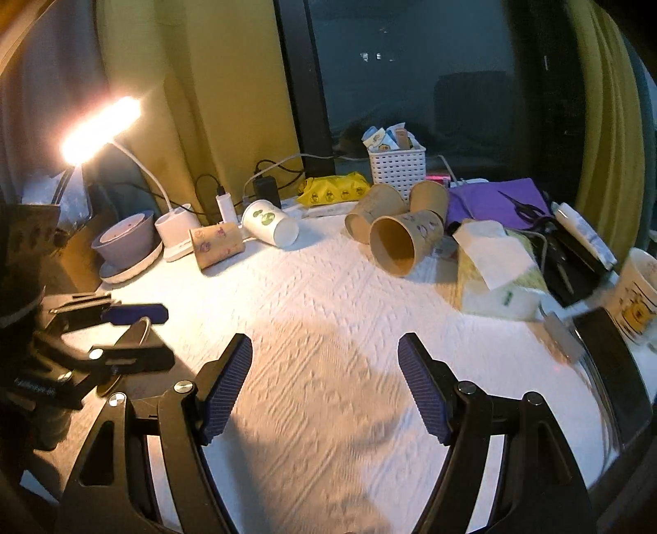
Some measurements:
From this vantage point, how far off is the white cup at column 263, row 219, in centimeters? Approximately 38.8 cm.
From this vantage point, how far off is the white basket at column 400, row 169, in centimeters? Approximately 40.2 cm.
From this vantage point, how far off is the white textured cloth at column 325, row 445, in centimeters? Approximately 15.5 cm.
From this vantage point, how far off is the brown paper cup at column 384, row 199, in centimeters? Approximately 35.8 cm.
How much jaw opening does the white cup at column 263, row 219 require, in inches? Approximately 2.3 in.
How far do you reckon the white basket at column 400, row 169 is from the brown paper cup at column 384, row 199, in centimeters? Approximately 9.2 cm.
